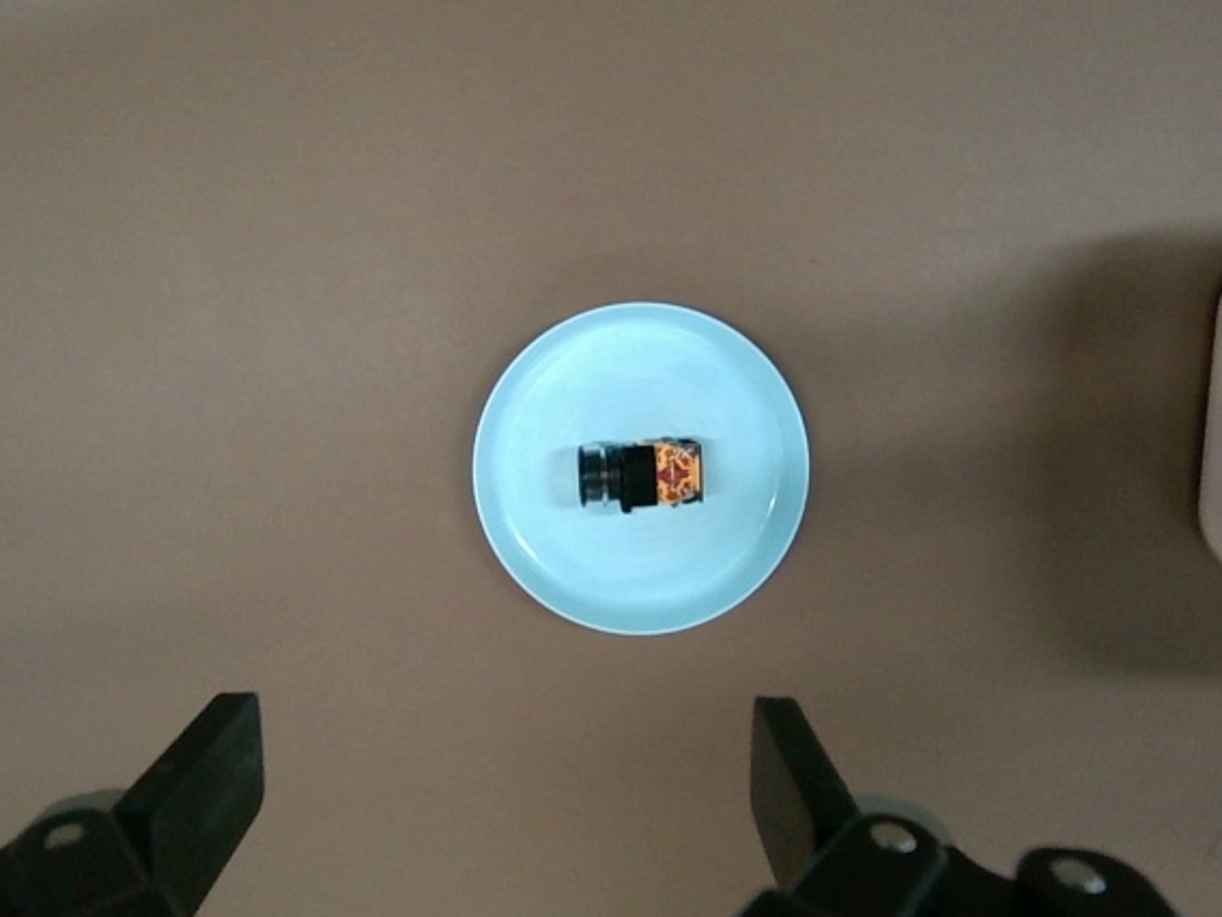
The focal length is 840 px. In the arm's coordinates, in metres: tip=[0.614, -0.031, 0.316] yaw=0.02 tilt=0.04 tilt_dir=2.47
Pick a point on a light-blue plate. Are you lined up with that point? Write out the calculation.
Light-blue plate: at (627, 373)
Going straight down, the gripper lands at: (560, 501)
Error right in the image: about 0.038 m
Error up in the image: about 0.072 m
Image right, in the arm's axes = (cos(yaw), sin(yaw)) = (cos(0.02), sin(0.02)) = (1.000, 0.020)
Image up, in the arm's axes = (-sin(yaw), cos(yaw)) = (-0.020, 1.000)
Move = error right * image right + error up * image up = 0.038 * (1.000, 0.020) + 0.072 * (-0.020, 1.000) = (0.037, 0.073) m
Target = tip + move = (0.614, -0.031) + (0.037, 0.073) = (0.651, 0.042) m
Length of the move = sqrt(0.037^2 + 0.073^2) = 0.082 m
Lined up (within 0.02 m)? 0.082 >= 0.02, so no
